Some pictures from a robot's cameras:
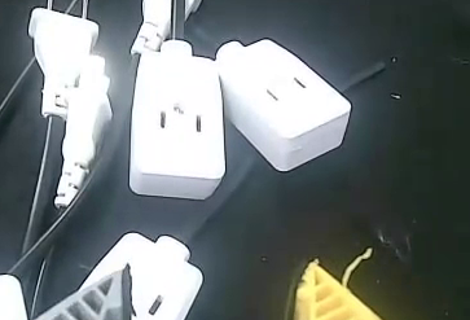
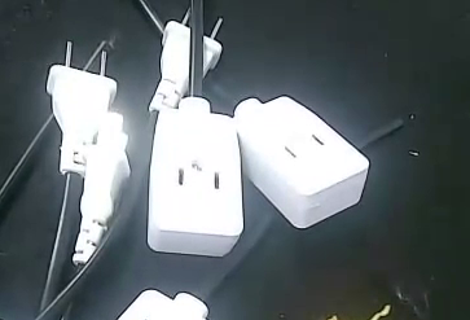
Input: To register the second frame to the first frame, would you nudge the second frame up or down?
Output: Up
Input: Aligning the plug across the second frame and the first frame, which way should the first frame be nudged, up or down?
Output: Down
